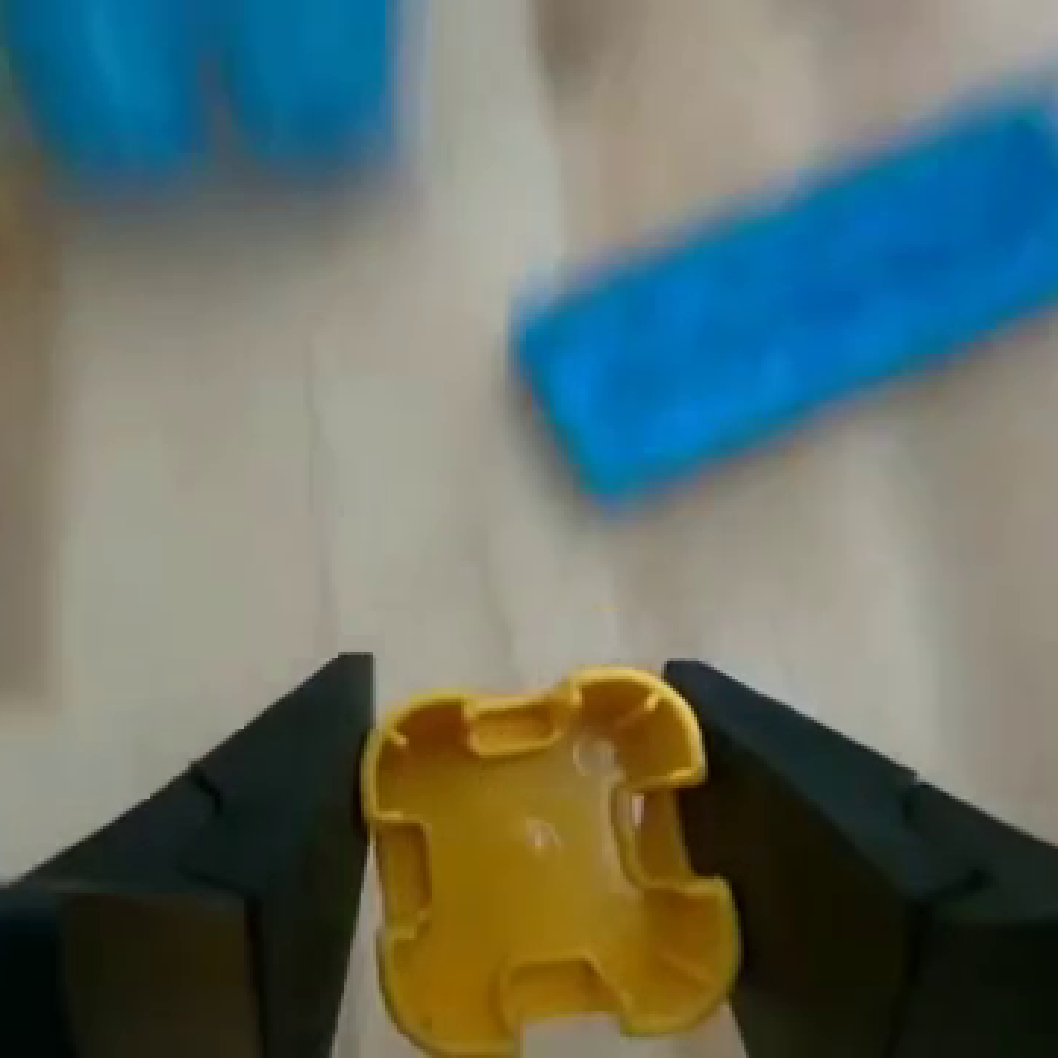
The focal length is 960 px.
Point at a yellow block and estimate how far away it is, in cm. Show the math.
Location: (539, 862)
Endpoints: (381, 886), (684, 844)
Span in the image = √((684 − 381)² + (886 − 844)²) = 306 px
Physical span ≈ 2.7 cm
Distance from the camera = focal length × physical span ÷ span in the image = 960 × 2.7 ÷ 306 = 8.5 cm
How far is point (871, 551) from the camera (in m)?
0.145
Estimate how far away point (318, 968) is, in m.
0.078
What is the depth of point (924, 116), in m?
0.166
